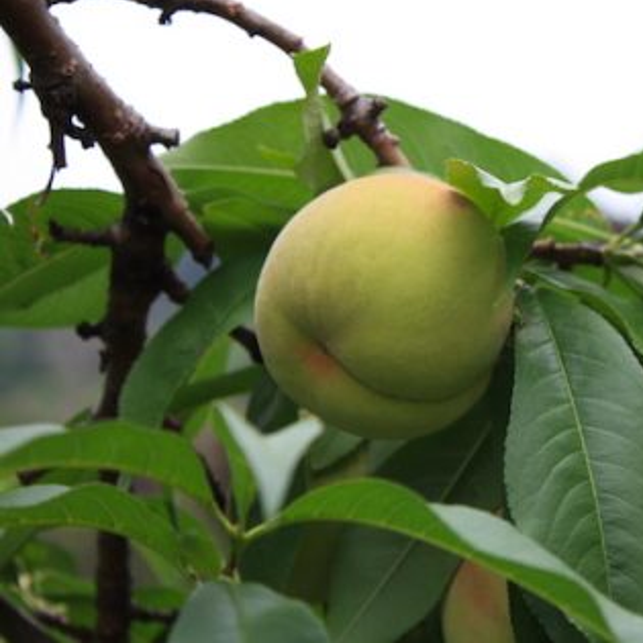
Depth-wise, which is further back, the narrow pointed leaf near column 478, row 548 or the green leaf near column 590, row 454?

Measured from the camera, the farther of the narrow pointed leaf near column 478, row 548 and the green leaf near column 590, row 454 is the green leaf.

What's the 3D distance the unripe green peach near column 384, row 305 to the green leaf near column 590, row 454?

The unripe green peach near column 384, row 305 and the green leaf near column 590, row 454 are 5.9 centimeters apart.

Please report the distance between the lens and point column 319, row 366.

The depth of point column 319, row 366 is 56.0 centimeters.

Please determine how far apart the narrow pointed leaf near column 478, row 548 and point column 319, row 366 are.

Going straight from the narrow pointed leaf near column 478, row 548 to point column 319, row 366 covers 11.2 centimeters.

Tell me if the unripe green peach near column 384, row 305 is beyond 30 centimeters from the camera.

Yep

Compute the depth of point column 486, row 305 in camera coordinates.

From where the picture was taken, point column 486, row 305 is about 55.0 centimeters away.

